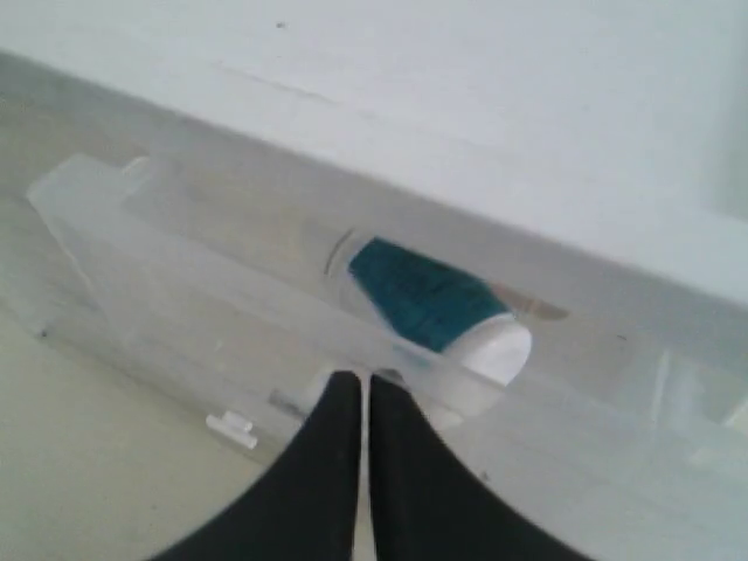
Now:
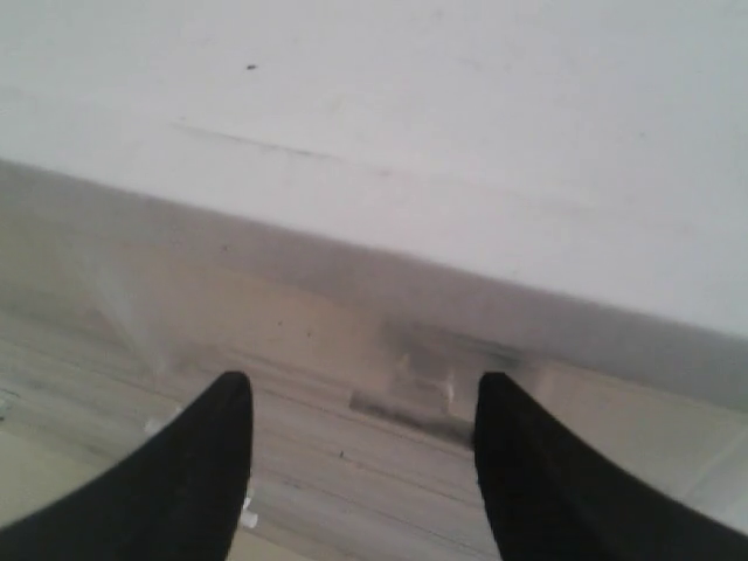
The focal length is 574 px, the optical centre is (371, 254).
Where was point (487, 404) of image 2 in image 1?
on the gripper
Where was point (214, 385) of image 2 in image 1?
on the gripper
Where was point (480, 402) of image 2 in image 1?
on the gripper
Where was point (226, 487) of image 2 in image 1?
on the gripper
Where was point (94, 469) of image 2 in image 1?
[137, 388]
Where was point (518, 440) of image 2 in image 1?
on the gripper
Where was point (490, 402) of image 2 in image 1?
on the gripper
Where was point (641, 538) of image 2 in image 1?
on the gripper
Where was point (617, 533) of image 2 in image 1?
on the gripper
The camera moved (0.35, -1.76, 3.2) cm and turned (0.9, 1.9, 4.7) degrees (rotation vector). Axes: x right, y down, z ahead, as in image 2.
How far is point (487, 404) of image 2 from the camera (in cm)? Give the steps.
Same point in image 1: it moves with the camera, so can't triangulate
Depth by eye ~ 10.9 cm
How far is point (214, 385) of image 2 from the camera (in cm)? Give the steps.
Same point in image 1: it moves with the camera, so can't triangulate
Depth by eye ~ 10.6 cm
